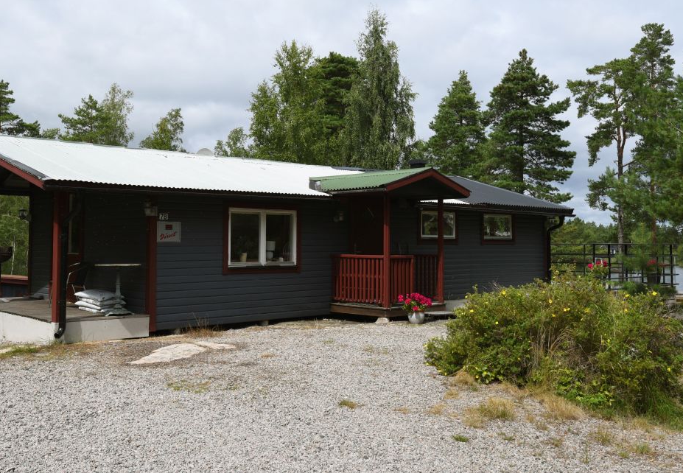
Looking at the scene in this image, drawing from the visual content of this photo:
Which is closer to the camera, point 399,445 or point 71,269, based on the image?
point 399,445

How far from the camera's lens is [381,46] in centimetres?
2979

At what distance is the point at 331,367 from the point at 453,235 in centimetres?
776

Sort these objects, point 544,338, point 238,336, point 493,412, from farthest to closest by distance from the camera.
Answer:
point 238,336, point 544,338, point 493,412

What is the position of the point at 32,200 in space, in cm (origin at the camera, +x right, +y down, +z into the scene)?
(-629, -74, 1272)

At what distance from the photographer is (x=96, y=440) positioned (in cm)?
474

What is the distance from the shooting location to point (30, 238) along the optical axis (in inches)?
502

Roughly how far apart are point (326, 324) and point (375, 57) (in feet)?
67.8

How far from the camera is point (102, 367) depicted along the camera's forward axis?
747 centimetres

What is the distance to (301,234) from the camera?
12080mm

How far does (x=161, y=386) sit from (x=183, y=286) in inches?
156

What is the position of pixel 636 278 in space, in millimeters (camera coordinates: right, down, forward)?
(8051, 1113, 18254)

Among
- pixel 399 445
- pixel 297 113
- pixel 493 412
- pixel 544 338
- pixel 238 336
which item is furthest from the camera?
pixel 297 113

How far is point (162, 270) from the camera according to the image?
10104 millimetres

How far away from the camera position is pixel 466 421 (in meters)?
5.53

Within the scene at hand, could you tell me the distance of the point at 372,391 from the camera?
652 centimetres

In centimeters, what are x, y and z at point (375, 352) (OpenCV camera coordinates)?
(44, 154, 876)

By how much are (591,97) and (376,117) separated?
1042 centimetres

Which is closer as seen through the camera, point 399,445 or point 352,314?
point 399,445

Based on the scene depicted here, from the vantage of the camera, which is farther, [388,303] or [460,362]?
[388,303]

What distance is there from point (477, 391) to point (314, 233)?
246 inches

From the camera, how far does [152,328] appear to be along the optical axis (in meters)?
9.96

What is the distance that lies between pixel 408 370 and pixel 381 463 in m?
3.24
